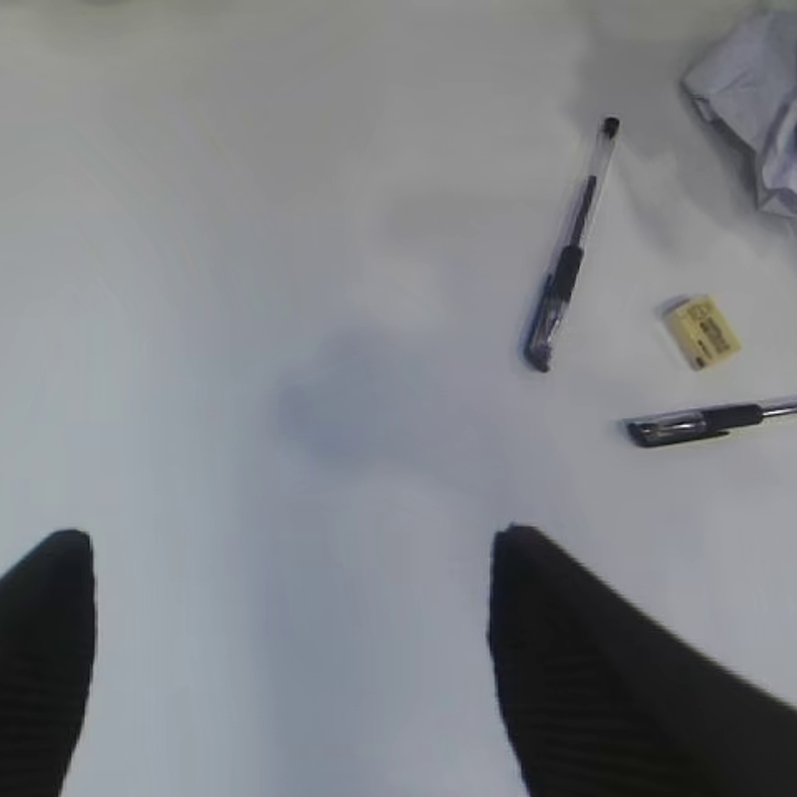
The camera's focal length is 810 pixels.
(1) How broad is the eraser?
[A] 0.7 centimeters
[B] 4.5 centimeters
[C] 1.3 centimeters
[D] 2.4 centimeters
Solution: [D] 2.4 centimeters
(2) Can you estimate how far the pen @ (570, 268) is from the eraser @ (703, 329)?
[A] 7.1 centimeters
[B] 26.4 centimeters
[C] 13.7 centimeters
[D] 3.7 centimeters
Solution: [A] 7.1 centimeters
